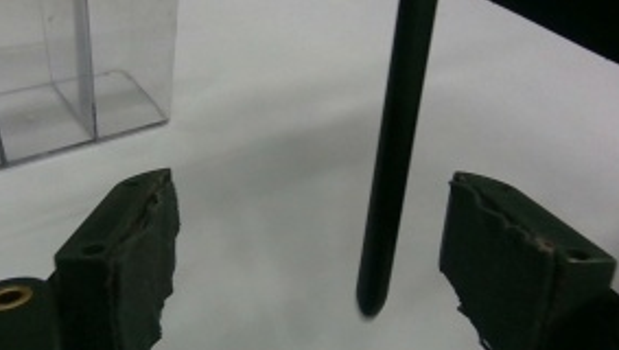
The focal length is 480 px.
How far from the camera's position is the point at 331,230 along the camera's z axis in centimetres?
21.8

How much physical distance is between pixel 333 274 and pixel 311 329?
29 millimetres

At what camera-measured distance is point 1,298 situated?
0.208ft

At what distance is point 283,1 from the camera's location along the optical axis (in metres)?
0.416

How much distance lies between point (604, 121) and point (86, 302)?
1.309 feet

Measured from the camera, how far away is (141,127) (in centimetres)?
24.0

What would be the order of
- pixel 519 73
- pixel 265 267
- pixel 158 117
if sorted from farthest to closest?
pixel 519 73 > pixel 158 117 > pixel 265 267

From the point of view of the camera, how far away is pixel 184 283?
0.177 metres

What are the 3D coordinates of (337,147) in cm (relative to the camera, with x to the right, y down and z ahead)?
(1.5, -1.5, 26.8)

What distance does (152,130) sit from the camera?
0.793ft

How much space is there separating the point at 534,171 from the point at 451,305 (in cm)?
13.3

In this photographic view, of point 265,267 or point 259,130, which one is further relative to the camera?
point 259,130

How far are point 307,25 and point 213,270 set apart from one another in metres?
0.259

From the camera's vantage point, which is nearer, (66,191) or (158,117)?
(66,191)

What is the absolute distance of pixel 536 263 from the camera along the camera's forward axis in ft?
0.256

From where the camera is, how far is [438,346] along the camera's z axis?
7.21 inches

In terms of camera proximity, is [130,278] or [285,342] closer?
[130,278]

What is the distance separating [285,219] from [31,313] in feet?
0.517

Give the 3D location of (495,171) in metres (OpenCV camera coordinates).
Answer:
(0.107, -0.002, 0.286)

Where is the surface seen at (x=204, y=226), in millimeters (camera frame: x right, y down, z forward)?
(-45, 22, 201)

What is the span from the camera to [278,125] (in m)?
0.271

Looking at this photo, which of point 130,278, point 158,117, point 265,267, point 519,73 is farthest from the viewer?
point 519,73

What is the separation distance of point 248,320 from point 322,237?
0.056m
